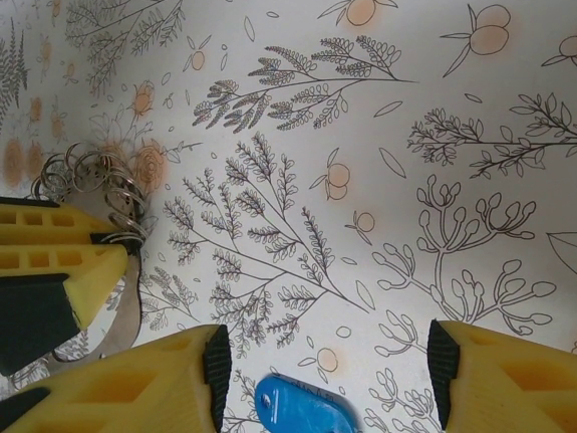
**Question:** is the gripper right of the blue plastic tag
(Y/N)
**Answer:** Y

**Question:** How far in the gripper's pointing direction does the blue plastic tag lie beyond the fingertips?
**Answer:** Only counting the approach direction, the blue plastic tag is forward of the fingertip plane by 3.4 cm.

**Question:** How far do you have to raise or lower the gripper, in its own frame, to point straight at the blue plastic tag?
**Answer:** In the gripper's frame, the blue plastic tag sits relative to its pointing line, up or down, at 7.1 cm down.

